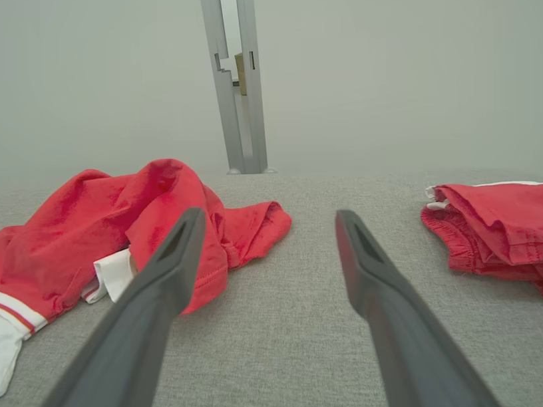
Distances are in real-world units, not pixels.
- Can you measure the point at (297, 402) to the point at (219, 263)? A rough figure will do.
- 11 cm
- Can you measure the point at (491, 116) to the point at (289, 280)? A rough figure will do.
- 65 cm
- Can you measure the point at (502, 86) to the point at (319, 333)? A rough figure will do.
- 68 cm
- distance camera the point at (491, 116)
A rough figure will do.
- The camera is 69 cm from the point at (491, 116).
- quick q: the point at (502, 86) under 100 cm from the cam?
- Yes
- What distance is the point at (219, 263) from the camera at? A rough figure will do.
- It's about 25 cm away.
